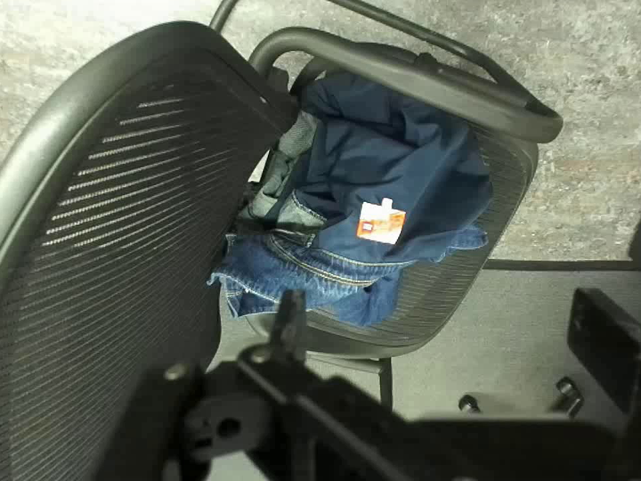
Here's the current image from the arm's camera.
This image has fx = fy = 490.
### Kindly provide the distance between the coat at (406, 159) and the backrest at (113, 254).
308 mm

### how far the surface at (417, 80) from the surface at (524, 419)
468 mm

### Estimate the camera's range to the backrest at (113, 254).
360 mm

